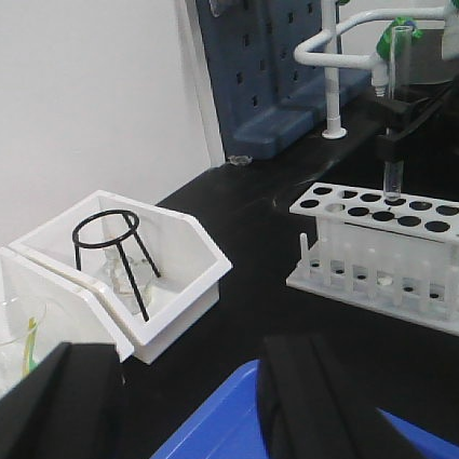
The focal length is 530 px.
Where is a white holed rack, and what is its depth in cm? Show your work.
Pixel: (390, 258)
Endpoints: (384, 314), (405, 194)
Apparent size = √((405 - 384)² + (314 - 194)²) = 122 px
Actual size ≈ 13.7 cm
Depth = focal length × actual size / apparent size = 530 × 13.7 / 122 = 59.5 cm
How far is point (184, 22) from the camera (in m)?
0.877
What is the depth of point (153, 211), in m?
0.677
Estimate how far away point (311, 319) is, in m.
0.618
